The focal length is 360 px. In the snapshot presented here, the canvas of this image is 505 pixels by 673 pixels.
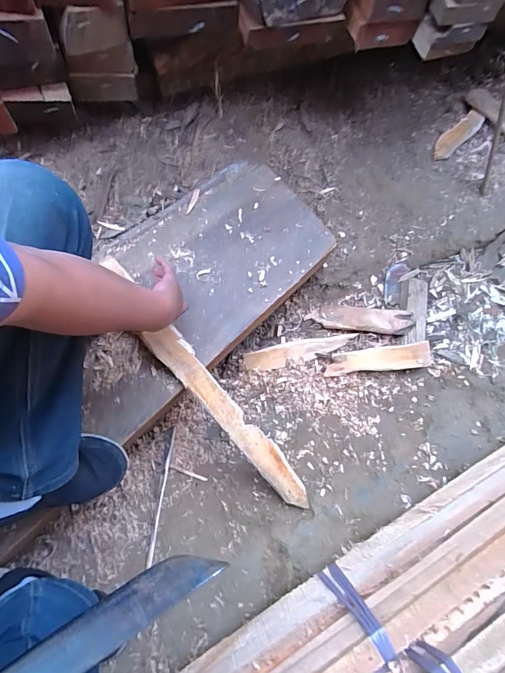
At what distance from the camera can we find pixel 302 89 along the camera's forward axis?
35.56 inches

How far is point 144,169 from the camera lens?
0.825m

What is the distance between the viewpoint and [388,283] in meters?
0.922

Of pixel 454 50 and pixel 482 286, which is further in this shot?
pixel 482 286

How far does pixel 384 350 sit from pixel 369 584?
19.35 inches

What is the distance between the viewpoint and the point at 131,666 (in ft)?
1.981

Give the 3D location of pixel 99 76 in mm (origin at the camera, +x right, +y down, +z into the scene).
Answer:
(-303, -516, 710)

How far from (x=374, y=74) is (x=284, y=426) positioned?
957 mm

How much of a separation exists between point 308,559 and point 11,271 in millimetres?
682

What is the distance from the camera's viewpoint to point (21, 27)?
58.3 cm

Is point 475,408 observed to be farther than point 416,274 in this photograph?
No

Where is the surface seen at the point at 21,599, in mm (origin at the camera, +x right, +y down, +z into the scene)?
(-322, 367, 500)

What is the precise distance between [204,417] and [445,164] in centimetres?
91.3

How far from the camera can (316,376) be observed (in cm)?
86.1

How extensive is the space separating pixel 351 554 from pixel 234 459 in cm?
29.7

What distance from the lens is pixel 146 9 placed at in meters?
0.619

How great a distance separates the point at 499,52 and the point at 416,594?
1.357 m

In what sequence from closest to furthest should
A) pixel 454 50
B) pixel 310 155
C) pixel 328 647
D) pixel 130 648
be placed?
pixel 328 647
pixel 130 648
pixel 454 50
pixel 310 155

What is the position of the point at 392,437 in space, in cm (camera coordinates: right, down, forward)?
(31.1, 22.5, 79.7)

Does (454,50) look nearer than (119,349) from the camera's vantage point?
No

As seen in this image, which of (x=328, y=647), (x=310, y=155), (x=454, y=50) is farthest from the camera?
(x=310, y=155)

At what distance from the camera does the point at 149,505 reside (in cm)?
73.0

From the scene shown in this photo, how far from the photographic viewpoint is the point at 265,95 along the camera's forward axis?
0.885m
